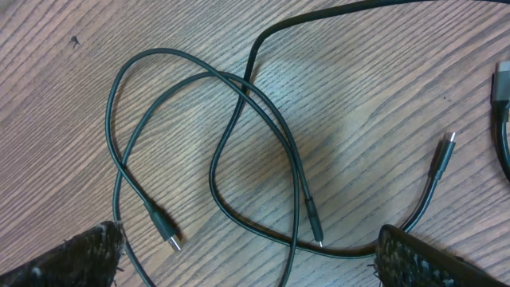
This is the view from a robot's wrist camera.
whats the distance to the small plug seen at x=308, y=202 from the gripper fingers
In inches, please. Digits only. 4.7
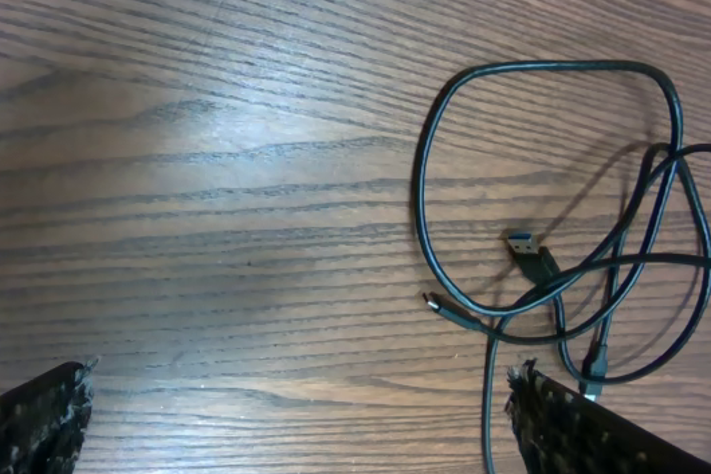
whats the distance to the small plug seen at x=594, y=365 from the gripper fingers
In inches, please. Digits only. 9.9
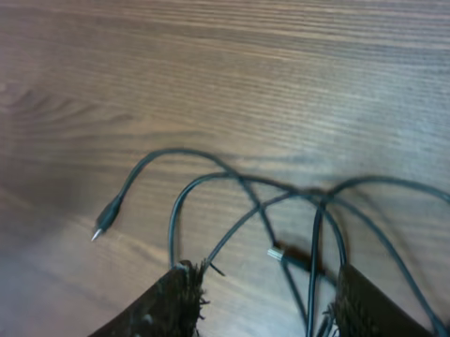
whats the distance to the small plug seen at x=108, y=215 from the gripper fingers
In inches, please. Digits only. 10.4
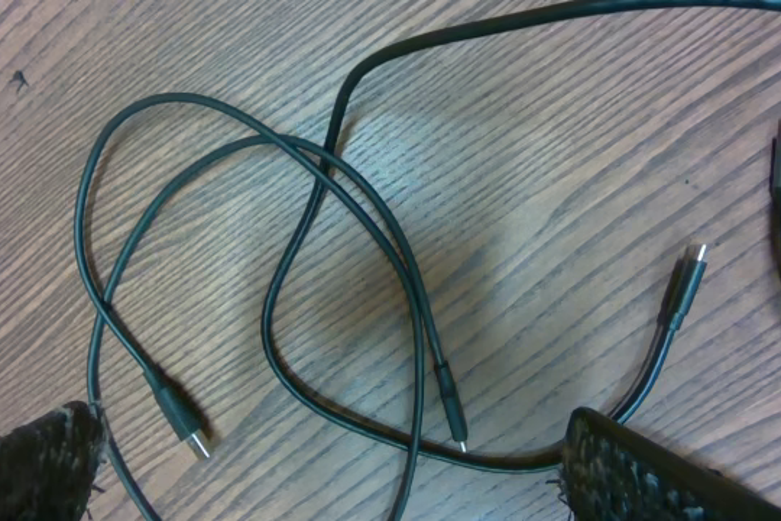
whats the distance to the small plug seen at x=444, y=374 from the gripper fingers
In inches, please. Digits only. 4.7
